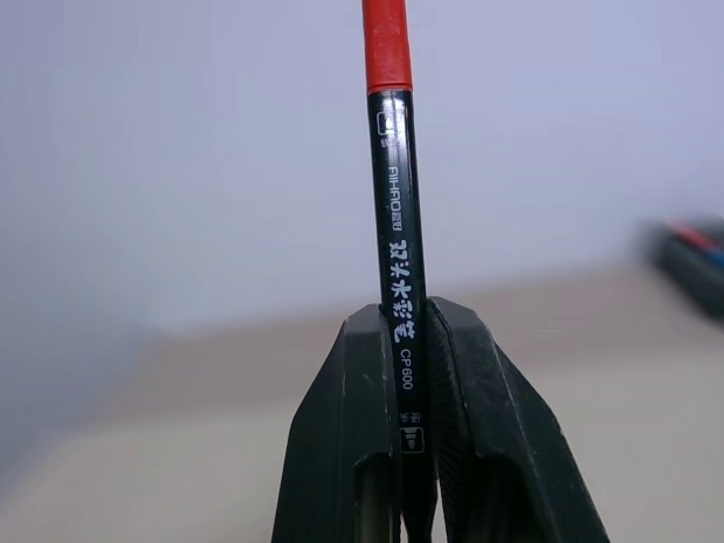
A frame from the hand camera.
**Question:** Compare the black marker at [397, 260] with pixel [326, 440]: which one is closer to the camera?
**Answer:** pixel [326, 440]

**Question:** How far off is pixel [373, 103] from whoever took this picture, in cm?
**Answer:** 9.5

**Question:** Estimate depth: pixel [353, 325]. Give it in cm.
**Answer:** 8.5

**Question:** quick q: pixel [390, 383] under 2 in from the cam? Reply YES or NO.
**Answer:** NO

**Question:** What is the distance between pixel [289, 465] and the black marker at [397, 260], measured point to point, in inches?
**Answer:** 1.8

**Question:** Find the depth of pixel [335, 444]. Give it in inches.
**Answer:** 2.4

